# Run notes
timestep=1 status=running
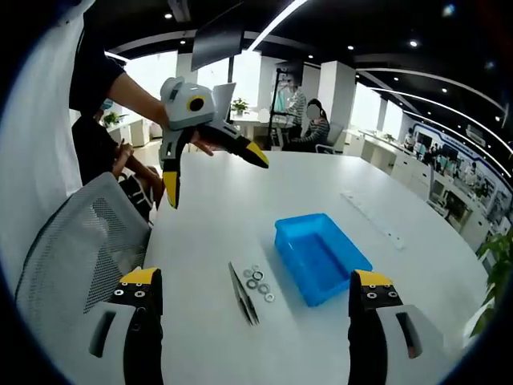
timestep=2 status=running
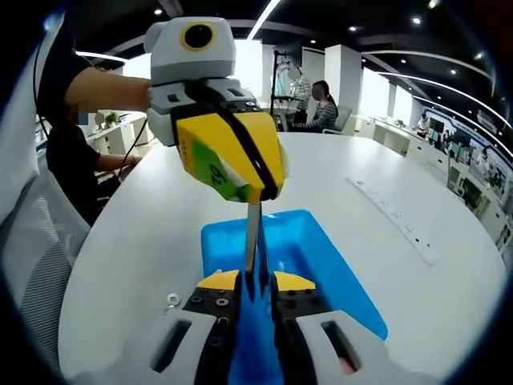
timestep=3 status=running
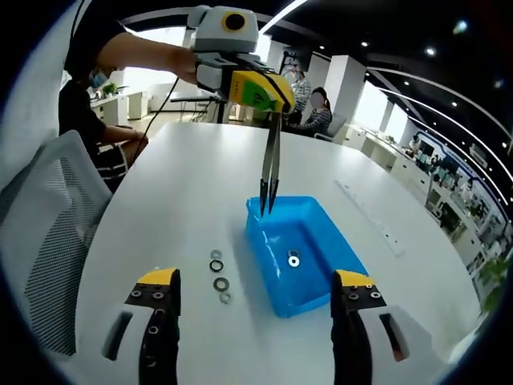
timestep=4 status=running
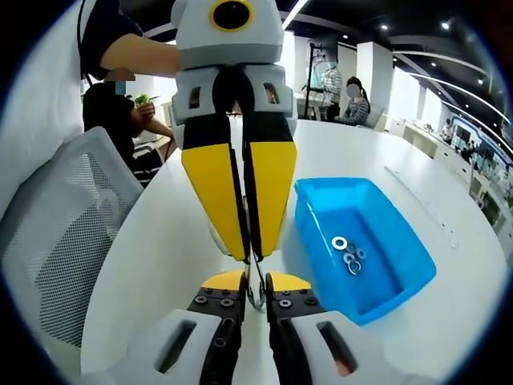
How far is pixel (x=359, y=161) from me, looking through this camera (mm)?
373 mm.
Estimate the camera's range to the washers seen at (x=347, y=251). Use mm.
169 mm.
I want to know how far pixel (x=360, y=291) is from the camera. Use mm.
130 mm.
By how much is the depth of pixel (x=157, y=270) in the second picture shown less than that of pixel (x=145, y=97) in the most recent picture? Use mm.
2320 mm.
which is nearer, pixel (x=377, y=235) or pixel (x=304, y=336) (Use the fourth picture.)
Pixel (x=304, y=336).
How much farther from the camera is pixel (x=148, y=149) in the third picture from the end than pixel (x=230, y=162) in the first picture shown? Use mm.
2284 mm.
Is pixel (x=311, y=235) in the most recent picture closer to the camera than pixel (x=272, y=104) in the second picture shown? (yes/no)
Yes.
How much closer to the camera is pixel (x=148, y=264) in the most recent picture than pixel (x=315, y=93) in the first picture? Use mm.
3711 mm.
